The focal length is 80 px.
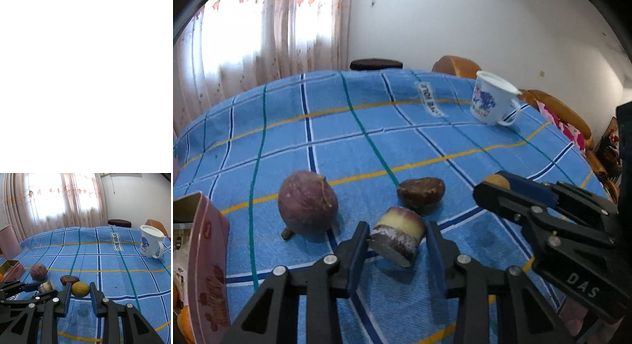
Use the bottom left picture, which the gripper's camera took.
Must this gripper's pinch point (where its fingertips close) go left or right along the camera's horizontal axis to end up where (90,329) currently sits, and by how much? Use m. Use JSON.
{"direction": "right", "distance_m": 0.019}

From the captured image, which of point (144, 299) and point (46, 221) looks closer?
point (144, 299)

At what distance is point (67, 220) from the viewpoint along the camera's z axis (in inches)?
51.15

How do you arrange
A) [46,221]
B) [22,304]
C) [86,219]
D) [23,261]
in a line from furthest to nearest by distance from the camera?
[86,219] → [46,221] → [23,261] → [22,304]

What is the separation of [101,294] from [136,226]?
2421 mm

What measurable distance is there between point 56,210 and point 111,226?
1137 mm

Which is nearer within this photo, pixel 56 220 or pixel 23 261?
pixel 23 261

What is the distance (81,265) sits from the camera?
9.03 inches

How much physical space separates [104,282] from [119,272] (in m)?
0.05

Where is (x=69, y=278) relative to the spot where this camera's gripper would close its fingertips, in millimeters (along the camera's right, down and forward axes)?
(-25, -3, 37)

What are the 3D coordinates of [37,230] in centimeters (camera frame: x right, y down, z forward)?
(-67.4, -41.2, 94.8)

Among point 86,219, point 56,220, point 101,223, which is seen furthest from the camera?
point 101,223

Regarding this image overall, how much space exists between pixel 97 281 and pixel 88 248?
15.9 centimetres

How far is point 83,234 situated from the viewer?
1.133 feet

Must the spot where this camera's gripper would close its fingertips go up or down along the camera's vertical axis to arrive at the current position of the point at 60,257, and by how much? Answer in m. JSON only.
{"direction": "up", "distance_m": 0.049}

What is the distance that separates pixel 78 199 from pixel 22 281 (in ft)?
5.44

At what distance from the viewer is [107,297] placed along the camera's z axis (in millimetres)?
139

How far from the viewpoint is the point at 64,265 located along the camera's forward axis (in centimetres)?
24.1

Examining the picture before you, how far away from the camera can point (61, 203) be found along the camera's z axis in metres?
1.10

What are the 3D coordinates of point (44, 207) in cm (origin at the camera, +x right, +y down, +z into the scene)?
(-59.2, -78.7, 91.7)

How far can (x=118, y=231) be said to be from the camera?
12.53 inches

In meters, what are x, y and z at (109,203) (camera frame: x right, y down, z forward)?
(0.756, -1.643, 1.926)

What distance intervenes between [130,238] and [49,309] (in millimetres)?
354

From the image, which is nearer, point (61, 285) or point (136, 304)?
point (136, 304)

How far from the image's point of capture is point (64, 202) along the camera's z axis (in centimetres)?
110.9

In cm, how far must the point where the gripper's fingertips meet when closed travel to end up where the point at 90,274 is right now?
7.4

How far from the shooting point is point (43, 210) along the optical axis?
3.053 feet
